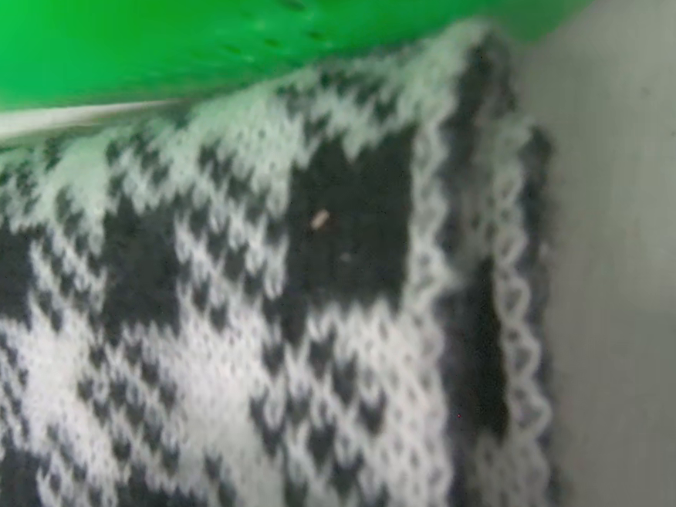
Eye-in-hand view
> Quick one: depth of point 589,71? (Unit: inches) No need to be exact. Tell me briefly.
The distance between the lens and point 589,71 is 4in.
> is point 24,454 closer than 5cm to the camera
no
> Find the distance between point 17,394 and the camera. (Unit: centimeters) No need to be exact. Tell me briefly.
Point 17,394 appears at a camera distance of 9cm.
